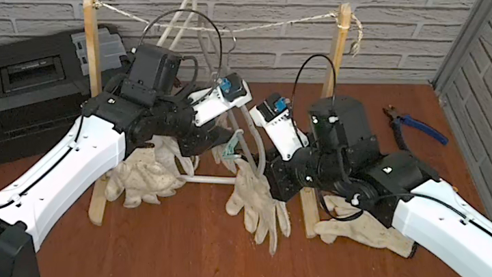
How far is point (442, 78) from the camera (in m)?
1.234
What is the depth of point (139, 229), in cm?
97.2
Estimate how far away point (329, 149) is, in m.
0.627
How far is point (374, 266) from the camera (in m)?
0.931
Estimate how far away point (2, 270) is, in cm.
46.6
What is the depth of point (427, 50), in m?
1.201
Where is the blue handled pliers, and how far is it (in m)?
(397, 122), 1.139 m
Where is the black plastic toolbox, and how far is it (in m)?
(3, 108), 0.950 m
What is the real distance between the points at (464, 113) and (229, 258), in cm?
69.3
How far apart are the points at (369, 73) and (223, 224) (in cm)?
58.0
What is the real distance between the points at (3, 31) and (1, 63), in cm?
18.1
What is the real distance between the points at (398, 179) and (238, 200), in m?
0.394
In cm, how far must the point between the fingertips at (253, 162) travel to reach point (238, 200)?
14.0
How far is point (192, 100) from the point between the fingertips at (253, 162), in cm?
15.0
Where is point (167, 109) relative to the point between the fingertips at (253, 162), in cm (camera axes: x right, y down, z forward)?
-13.8, -8.2, -9.2
